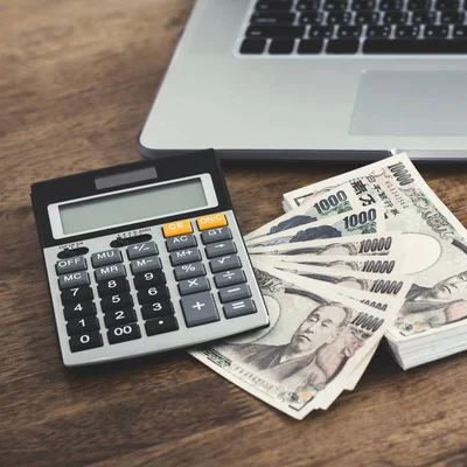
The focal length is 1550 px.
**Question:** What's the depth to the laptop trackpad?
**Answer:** 920mm

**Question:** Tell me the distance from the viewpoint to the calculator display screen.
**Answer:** 852mm

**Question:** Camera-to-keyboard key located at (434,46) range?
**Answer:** 954mm

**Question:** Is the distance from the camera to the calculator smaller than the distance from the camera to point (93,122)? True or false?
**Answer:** true

